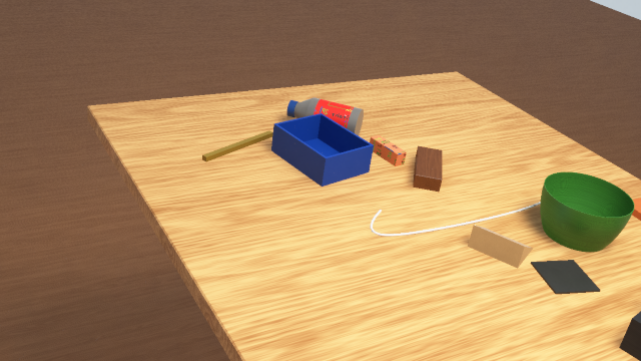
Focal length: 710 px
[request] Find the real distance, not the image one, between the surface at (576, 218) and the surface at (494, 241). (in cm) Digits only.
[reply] 13
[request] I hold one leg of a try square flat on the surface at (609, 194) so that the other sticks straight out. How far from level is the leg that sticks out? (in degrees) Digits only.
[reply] 6
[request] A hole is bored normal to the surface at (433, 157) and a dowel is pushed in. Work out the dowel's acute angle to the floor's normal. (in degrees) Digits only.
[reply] 0
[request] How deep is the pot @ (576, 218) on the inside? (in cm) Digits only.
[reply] 7
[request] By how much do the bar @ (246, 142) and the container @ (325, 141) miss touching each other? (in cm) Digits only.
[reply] 3
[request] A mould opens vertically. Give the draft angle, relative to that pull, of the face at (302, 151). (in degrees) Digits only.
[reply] 0
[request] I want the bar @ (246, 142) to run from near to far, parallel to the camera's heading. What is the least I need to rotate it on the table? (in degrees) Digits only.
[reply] 36
